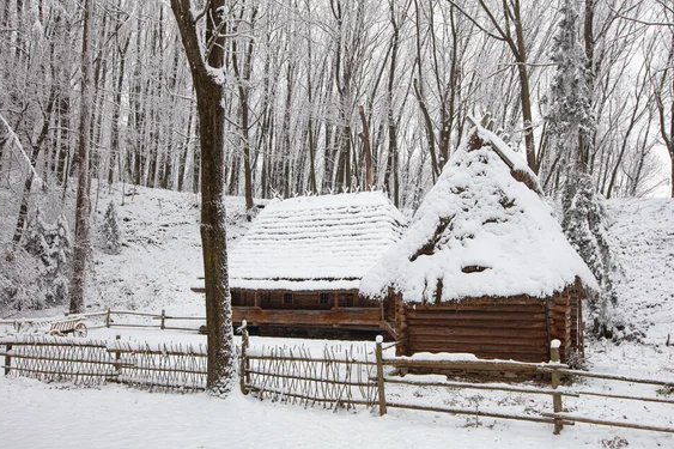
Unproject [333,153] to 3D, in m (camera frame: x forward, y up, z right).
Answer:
(37.18, 5.39, -0.27)

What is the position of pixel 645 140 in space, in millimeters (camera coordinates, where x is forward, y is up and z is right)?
(31136, 5416, 19973)

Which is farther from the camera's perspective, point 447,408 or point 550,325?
point 550,325

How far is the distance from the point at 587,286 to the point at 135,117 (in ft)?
100

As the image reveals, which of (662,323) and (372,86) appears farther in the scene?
(372,86)

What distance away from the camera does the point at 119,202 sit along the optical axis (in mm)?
29833

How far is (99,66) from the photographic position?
24786 mm

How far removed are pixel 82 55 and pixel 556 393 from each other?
19664 millimetres

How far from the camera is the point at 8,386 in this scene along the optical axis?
424 inches

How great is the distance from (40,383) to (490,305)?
405 inches

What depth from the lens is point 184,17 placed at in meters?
8.76

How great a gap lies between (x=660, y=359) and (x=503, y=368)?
29.3ft

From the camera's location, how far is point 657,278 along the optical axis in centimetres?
1887

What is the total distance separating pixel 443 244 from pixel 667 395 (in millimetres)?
5529

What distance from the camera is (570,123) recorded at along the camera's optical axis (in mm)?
15076

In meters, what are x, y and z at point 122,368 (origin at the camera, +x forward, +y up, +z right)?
(10.62, -3.10, -4.62)

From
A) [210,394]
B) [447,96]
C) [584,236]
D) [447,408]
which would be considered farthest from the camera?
[447,96]

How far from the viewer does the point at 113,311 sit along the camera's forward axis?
794 inches

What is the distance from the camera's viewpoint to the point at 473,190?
12.0m

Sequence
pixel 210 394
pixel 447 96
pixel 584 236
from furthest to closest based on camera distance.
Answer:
pixel 447 96, pixel 584 236, pixel 210 394

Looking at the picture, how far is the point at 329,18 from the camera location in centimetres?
2613

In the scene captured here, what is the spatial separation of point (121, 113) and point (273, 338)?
712 inches
